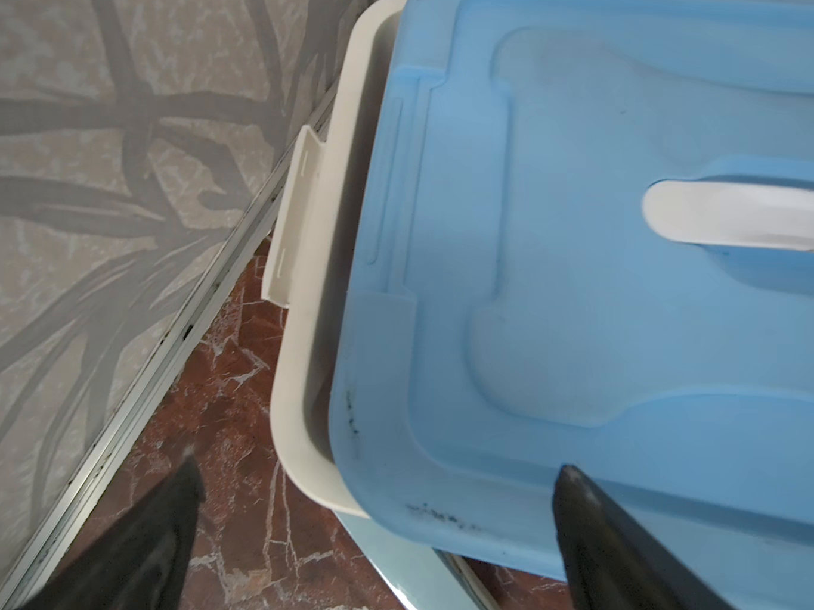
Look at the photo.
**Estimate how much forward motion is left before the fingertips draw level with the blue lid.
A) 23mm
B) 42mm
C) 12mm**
B)

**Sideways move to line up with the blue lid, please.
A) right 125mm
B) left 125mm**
A)

